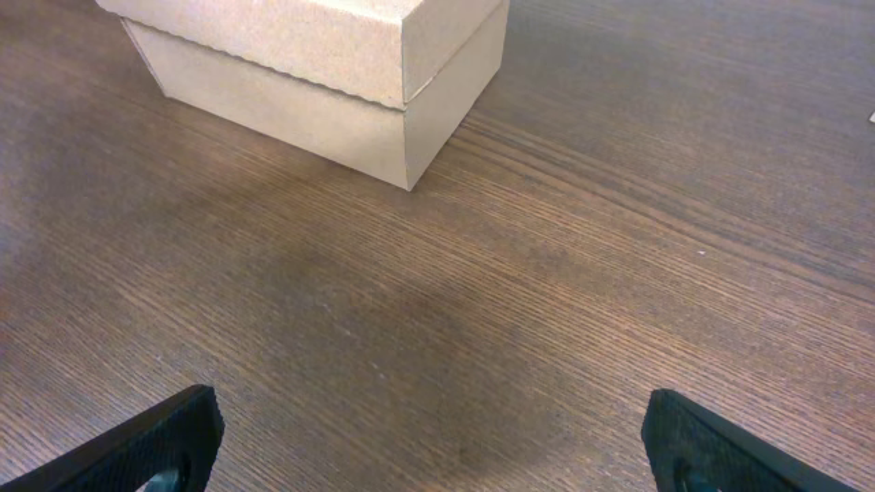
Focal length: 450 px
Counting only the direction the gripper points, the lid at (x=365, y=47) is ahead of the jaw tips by 127 millimeters.
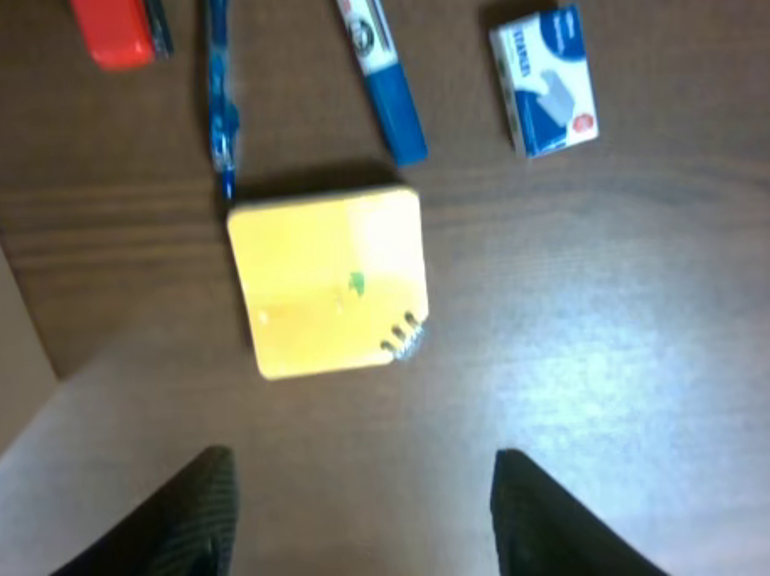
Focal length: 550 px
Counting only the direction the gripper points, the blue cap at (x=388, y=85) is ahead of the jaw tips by 151 millimeters.
